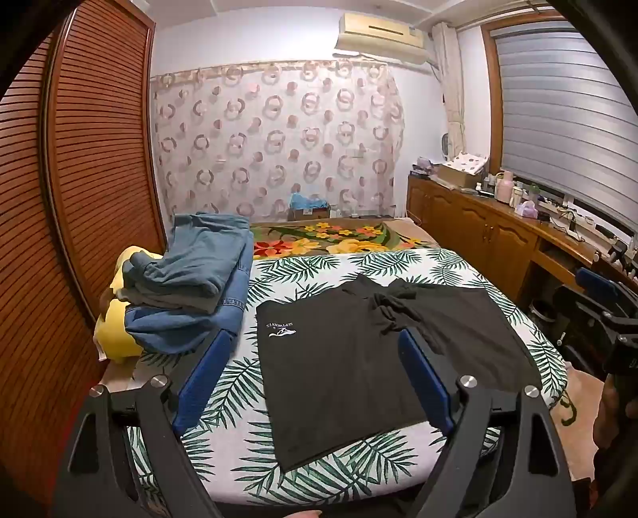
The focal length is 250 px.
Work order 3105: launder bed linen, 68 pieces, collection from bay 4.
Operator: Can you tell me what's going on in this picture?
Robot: A dark shirt is spread out on a bed in a bedroom, with folded clothes beside it and black gripper arms with blue pads reaching in from the bottom of the view.
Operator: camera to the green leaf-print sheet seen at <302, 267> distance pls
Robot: ~0.49 metres.
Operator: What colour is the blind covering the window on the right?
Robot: Grey
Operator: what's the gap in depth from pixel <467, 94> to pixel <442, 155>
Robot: ~0.56 metres.
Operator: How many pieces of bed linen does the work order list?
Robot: 68 pieces
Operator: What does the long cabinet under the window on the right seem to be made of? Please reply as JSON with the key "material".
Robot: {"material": "wood"}
